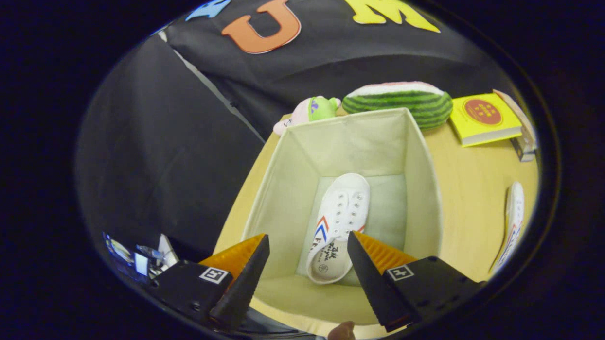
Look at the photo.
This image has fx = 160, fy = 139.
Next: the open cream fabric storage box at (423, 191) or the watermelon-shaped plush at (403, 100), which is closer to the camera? open cream fabric storage box
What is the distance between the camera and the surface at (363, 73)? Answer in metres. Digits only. 0.429
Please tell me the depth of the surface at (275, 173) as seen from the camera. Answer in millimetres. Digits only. 215
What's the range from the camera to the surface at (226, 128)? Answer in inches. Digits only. 29.0
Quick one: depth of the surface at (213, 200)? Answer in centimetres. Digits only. 71.1
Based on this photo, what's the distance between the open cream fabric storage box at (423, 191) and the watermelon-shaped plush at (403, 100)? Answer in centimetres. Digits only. 23.3
